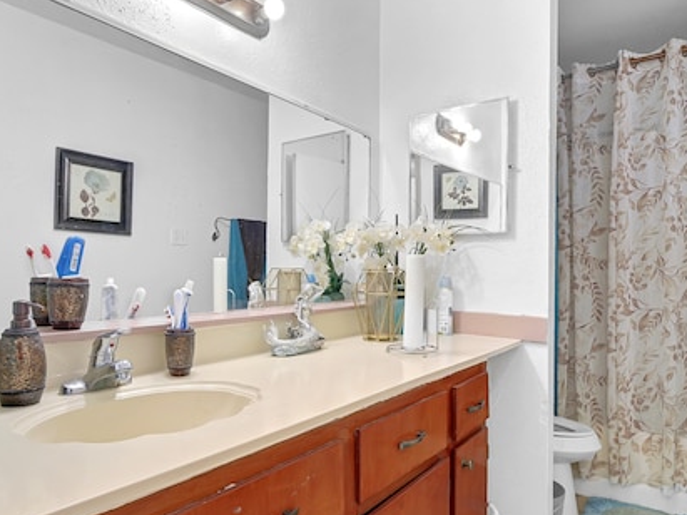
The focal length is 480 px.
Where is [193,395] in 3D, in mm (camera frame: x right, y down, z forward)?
(-342, 312, 1072)

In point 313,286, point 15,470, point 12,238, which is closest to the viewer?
point 15,470

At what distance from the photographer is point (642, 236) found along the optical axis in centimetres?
244

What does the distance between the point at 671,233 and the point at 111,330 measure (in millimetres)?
2445

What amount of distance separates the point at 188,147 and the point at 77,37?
36 cm

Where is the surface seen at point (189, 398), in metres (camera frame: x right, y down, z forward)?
(-0.35, 0.32, 1.07)

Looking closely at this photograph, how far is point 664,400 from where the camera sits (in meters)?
2.36

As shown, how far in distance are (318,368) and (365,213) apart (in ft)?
3.14

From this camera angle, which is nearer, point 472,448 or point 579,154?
point 472,448

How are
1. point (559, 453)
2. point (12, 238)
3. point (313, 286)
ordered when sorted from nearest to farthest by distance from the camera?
point (12, 238), point (313, 286), point (559, 453)

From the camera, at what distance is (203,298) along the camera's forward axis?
1383mm

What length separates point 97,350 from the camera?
3.30 feet

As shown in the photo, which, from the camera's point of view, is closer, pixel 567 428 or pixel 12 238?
pixel 12 238

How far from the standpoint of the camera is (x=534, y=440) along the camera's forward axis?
70.3 inches

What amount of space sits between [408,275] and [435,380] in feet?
1.26

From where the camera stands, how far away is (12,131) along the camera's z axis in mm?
1000

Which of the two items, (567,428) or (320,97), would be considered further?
(567,428)

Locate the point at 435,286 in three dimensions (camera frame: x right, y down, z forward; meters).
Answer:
(0.36, 0.12, 1.95)

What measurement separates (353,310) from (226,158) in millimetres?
782

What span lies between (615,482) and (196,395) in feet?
7.64

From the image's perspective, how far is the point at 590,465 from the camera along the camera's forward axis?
2.52 meters

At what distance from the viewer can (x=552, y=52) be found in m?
1.81

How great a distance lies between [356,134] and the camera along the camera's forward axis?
2079 mm
